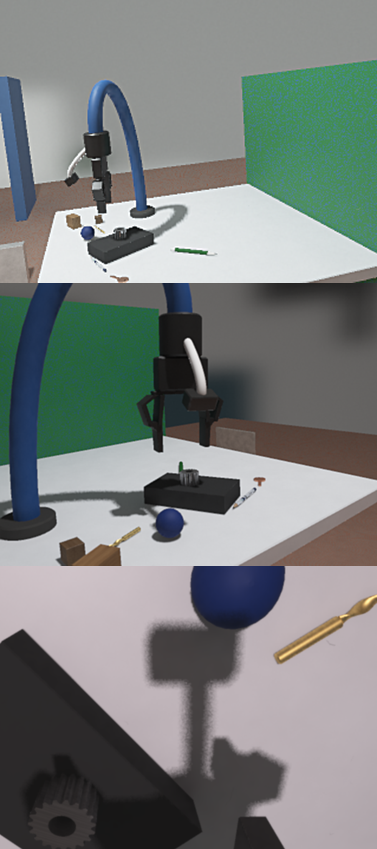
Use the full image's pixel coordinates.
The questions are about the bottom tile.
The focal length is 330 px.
How far left or right should I steer the arm to line up with the drill bit seen at (324, 631)? Measure in inches.
Answer:
right 4.4 inches
Tell me if the box seen at (38, 741) is further right than the fingers. Write 1 for yes and 0 for no.
Answer:
0
what's the side-to-side gap from the fingers to the ball seen at (236, 593)
Measure in inches.
Answer:
right 2.0 inches
Going 6.2 inches along the direction the fingers point: short of the ball seen at (236, 593) still? Write 1 for yes and 0 for no.
Answer:
0
How far is the box seen at (38, 741) in front of your fingers, counting only the direction they point? Measure in inches.
Answer:
around 3.1 inches
Camera distance of the drill bit seen at (324, 631)? Measure in inches.
Answer:
around 7.2 inches
